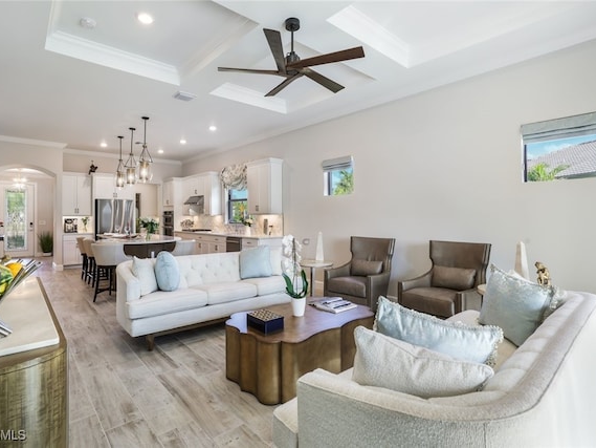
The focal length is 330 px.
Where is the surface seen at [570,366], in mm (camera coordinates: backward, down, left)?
(-1191, 499, -953)

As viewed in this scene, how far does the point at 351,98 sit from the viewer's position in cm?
500

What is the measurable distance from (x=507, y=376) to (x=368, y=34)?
3399mm

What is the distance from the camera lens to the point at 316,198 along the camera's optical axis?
6043 mm

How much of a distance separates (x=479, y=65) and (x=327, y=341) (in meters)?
3.58

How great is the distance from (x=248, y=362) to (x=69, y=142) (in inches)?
304

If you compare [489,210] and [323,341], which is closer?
[323,341]

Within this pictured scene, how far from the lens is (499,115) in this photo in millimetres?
3888

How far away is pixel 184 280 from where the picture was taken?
390cm

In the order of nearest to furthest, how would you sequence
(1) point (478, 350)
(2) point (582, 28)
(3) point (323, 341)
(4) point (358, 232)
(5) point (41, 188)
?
(1) point (478, 350), (3) point (323, 341), (2) point (582, 28), (4) point (358, 232), (5) point (41, 188)

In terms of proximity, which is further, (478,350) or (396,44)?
(396,44)

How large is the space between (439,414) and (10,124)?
8081 mm

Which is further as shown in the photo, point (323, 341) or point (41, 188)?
point (41, 188)

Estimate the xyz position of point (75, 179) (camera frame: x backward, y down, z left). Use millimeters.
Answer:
(-8429, -1138, 5748)

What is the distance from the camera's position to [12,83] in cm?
423

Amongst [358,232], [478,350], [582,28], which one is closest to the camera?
[478,350]

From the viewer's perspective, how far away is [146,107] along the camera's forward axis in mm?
5220

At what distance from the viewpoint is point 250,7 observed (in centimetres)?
281

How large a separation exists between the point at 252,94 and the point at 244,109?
1.28 ft

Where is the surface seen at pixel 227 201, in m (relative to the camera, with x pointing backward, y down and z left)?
(-8.51, -0.57, 1.82)

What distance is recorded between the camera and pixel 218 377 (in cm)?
274

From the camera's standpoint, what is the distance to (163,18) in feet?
10.3

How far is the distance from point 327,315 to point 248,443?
4.14 ft
